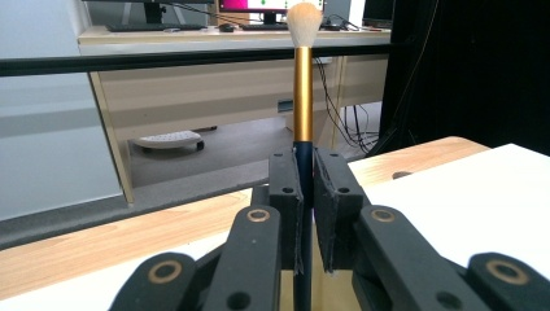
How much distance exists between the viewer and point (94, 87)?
1093 millimetres

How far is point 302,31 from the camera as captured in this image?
9.6cm

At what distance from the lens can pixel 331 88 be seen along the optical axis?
1.593 m

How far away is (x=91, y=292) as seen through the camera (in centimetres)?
24.4

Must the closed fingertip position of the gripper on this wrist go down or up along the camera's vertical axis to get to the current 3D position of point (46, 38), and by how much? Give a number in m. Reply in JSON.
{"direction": "up", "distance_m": 0.401}

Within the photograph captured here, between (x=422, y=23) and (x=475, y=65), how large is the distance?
320 millimetres

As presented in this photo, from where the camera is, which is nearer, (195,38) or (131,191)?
(195,38)

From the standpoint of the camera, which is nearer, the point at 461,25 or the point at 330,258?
the point at 330,258

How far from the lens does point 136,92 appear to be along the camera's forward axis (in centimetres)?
117.6

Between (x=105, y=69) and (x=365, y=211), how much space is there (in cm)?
94.0

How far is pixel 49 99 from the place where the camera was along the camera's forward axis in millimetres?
1029

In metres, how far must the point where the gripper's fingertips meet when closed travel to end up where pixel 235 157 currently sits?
1.702

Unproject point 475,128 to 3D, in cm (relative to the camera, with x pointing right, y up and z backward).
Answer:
(96.1, 12.9, -134.3)

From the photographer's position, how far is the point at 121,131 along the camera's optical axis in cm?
121.9

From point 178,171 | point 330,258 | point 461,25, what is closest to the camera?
point 330,258

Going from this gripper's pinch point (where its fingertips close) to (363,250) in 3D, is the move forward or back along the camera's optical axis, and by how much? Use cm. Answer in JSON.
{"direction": "back", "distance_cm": 4.2}

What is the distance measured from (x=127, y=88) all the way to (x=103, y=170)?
0.375 meters

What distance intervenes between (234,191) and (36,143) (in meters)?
0.842

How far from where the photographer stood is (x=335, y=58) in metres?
1.515

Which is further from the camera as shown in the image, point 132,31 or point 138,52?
point 132,31

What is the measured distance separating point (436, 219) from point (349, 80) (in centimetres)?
141.6

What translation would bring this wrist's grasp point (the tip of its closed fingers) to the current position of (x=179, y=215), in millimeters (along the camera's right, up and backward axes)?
(-133, -70, -248)

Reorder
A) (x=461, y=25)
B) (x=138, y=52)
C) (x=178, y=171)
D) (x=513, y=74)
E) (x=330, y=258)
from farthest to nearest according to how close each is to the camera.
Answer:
(x=178, y=171)
(x=461, y=25)
(x=513, y=74)
(x=138, y=52)
(x=330, y=258)

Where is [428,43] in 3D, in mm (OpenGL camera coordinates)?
(689, 505, -1256)

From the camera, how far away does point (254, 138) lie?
205.9 cm

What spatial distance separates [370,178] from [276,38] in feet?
3.387

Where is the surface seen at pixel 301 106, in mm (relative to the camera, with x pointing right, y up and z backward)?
(9, 16, -95)
